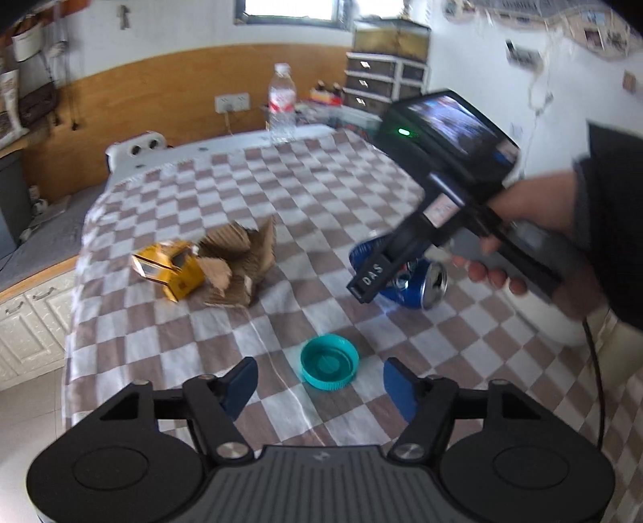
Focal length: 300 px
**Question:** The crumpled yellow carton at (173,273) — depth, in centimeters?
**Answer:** 30.1

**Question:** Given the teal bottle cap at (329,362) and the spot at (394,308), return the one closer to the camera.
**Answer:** teal bottle cap at (329,362)

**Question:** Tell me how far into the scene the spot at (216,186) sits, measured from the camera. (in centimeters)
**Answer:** 51.0

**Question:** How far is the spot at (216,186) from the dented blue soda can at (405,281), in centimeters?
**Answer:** 40.2

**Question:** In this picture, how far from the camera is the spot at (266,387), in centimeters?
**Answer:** 24.0

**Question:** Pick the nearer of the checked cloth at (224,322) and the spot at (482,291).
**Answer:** checked cloth at (224,322)

